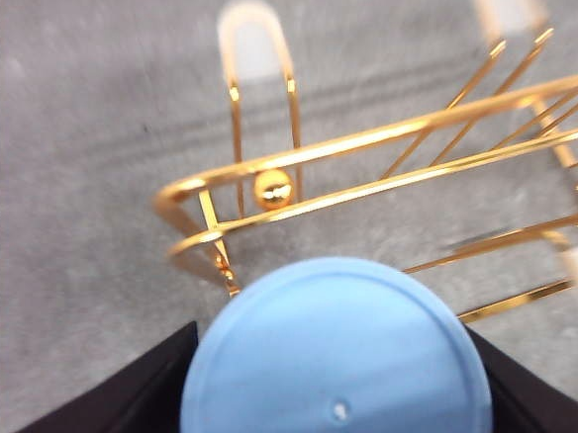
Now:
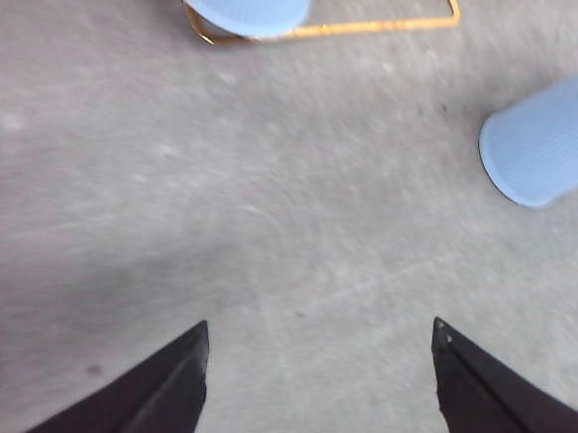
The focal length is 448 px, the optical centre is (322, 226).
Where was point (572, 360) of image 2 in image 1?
out of view
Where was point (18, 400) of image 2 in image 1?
out of view
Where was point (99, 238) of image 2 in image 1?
out of view
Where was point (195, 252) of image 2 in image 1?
out of view
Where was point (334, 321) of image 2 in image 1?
out of view
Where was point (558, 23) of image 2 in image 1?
out of view
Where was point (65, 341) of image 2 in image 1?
out of view
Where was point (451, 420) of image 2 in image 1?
on the gripper
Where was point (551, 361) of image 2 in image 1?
out of view
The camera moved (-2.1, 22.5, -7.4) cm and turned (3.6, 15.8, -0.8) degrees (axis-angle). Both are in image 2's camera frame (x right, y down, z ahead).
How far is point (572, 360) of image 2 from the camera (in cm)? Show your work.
Same point in image 1: out of view, so can't triangulate
Depth by eye ≈ 34.0 cm
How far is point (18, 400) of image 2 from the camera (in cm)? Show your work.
Same point in image 1: out of view, so can't triangulate
Depth by eye ≈ 21.4 cm
